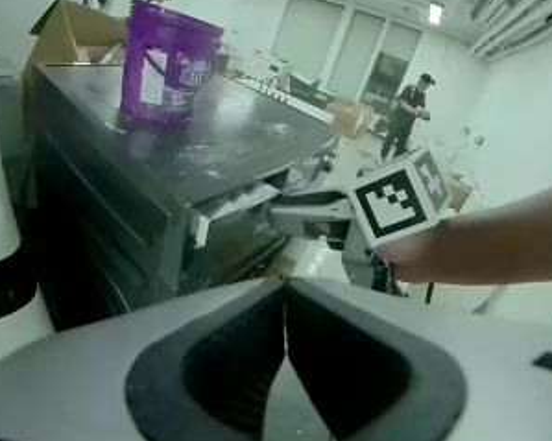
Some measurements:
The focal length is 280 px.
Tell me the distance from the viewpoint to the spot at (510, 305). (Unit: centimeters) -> 154.0 cm
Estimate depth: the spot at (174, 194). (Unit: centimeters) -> 30.7 cm
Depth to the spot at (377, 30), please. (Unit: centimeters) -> 417.9 cm
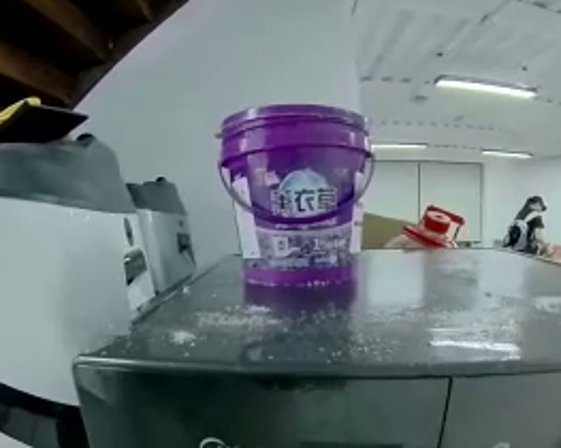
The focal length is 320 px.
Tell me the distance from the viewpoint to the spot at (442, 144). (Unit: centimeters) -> 633.0 cm
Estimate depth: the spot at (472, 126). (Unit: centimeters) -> 539.1 cm
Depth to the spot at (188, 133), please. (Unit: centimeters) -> 162.7 cm
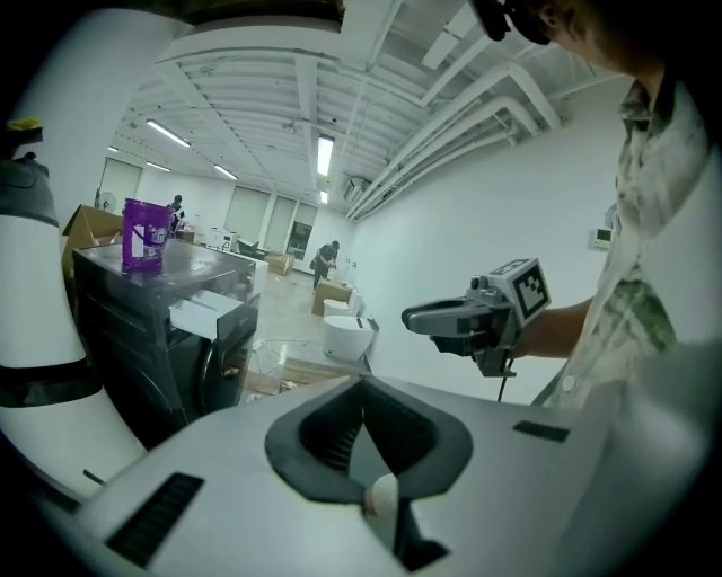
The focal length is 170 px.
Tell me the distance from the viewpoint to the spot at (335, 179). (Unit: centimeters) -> 349.2 cm
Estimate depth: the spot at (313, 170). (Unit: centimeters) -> 306.9 cm
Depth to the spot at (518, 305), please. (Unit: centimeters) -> 15.0 cm
